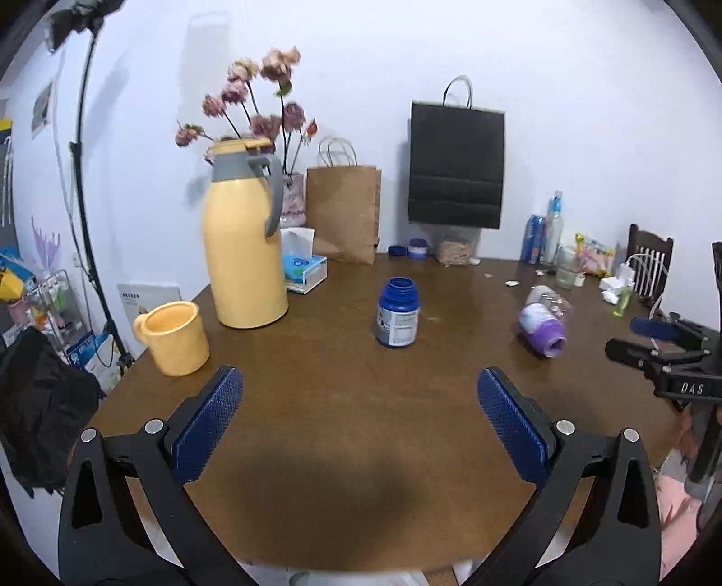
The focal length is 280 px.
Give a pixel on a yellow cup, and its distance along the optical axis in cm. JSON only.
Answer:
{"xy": [174, 338], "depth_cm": 30.7}

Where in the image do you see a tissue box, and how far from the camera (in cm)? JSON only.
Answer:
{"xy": [305, 271], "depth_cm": 56.0}

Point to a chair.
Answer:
(650, 257)

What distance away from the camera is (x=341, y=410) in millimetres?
307

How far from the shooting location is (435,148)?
2.021 ft

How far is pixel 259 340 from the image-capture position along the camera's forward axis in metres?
0.426

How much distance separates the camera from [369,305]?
54.4 cm

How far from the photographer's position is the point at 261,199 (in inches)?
15.53

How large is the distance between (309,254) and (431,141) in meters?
0.411

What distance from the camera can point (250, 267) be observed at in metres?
0.413

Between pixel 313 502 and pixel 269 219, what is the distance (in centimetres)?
36.5

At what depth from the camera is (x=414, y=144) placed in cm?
62.1

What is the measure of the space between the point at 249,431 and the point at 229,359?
14.3cm

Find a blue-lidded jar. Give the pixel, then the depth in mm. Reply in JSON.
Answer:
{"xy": [397, 313], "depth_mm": 394}

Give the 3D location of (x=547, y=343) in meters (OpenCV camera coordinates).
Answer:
(0.294, 0.088, 0.353)

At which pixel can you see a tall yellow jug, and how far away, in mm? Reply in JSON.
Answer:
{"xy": [244, 235], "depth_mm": 387}

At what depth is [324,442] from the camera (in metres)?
0.263

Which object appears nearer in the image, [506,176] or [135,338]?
[506,176]

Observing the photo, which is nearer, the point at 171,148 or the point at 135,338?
the point at 171,148

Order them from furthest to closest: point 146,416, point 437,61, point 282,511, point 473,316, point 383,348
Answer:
point 437,61 > point 473,316 > point 383,348 > point 146,416 > point 282,511

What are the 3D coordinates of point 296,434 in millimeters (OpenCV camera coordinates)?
(-69, 163, 272)

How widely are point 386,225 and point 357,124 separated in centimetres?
31.9
